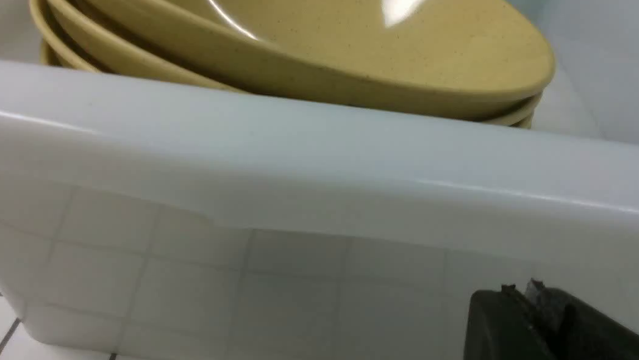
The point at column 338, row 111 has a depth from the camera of 130 mm.
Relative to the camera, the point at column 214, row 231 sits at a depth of 149 mm.
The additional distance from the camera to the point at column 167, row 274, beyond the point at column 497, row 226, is 54 mm.
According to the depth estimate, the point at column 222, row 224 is 120 mm from the camera.
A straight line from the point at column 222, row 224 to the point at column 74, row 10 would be 83 mm long.
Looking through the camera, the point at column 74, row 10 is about 156 mm away.
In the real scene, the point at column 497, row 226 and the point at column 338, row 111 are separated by 44 mm, point to point.
